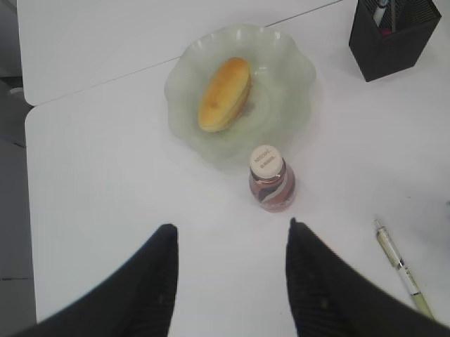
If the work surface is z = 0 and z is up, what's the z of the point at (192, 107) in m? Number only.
0.030
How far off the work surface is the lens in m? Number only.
0.491
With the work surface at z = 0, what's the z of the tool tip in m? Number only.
0.368
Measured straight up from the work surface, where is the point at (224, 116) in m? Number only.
0.053
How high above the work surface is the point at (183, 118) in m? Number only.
0.042
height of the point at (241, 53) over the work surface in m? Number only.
0.029
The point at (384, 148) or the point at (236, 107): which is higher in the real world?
point at (236, 107)
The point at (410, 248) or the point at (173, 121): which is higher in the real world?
point at (173, 121)
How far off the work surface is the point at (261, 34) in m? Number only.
0.048
